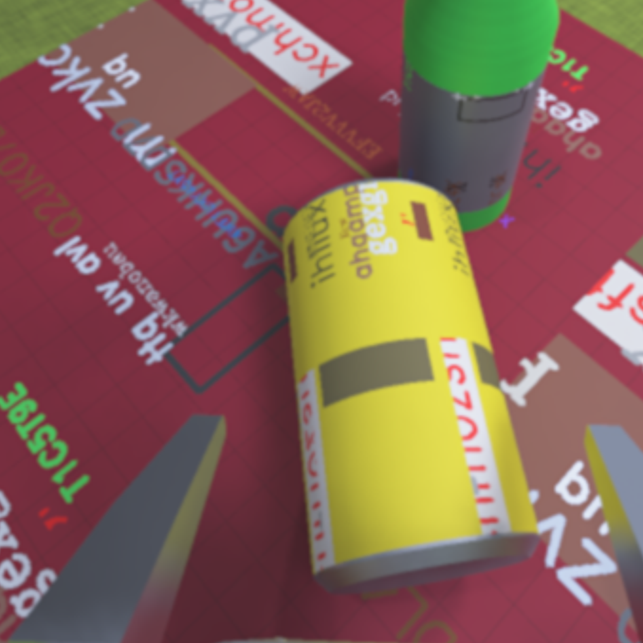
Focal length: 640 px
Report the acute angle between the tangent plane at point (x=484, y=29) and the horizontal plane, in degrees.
65°
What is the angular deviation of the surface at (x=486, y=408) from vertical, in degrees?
47°
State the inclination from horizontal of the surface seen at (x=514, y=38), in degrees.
65°
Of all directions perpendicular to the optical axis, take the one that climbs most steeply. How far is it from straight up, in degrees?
64°
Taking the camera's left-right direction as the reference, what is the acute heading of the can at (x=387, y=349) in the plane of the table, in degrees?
84°
